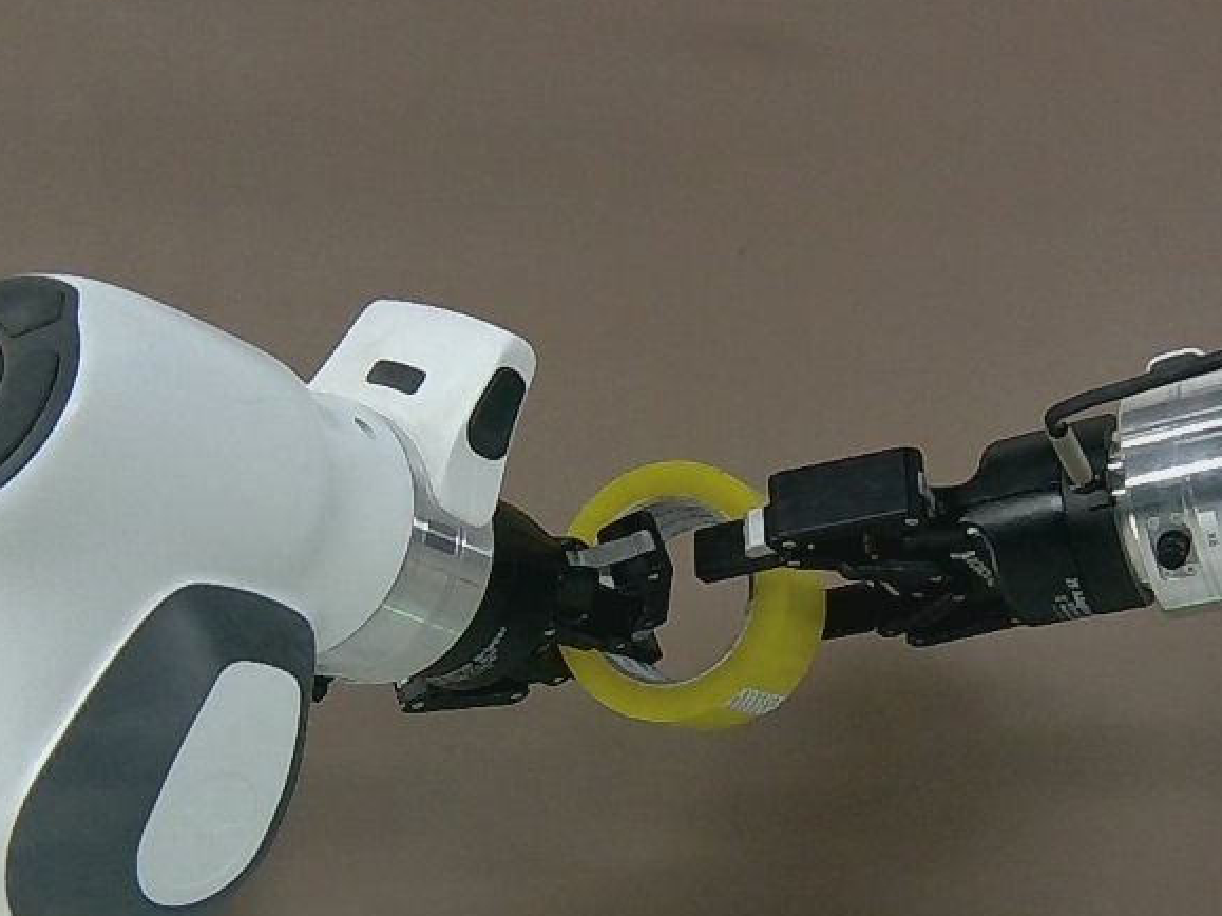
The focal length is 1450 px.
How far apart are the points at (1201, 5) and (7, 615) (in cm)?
80.0
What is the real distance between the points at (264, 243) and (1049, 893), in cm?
60.8
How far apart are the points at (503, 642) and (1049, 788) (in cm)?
43.3
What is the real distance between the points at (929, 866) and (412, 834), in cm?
30.2
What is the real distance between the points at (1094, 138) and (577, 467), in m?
0.37
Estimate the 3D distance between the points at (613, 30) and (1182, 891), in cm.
61.7
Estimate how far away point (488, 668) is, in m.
0.52
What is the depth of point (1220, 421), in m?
0.50
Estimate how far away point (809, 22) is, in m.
0.88
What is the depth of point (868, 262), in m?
0.87
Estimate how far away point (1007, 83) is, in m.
0.88
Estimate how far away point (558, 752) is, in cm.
84.3
